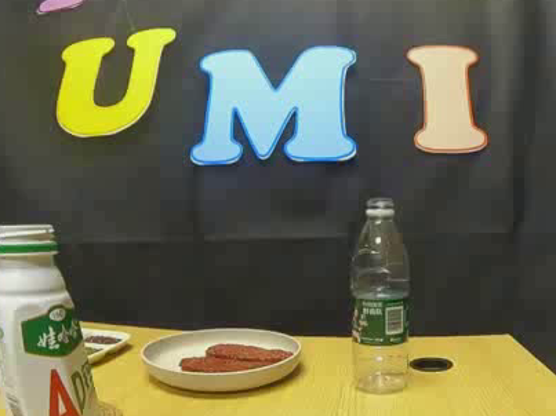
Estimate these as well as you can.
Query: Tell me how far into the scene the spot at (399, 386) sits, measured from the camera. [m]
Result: About 0.432 meters.
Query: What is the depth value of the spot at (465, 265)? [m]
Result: About 0.852 meters.
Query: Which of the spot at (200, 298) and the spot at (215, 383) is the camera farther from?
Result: The spot at (200, 298).
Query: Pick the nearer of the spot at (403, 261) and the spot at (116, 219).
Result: The spot at (403, 261).
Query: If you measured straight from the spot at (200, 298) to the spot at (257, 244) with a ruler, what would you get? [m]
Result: About 0.176 meters.
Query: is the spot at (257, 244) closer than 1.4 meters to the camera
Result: Yep.
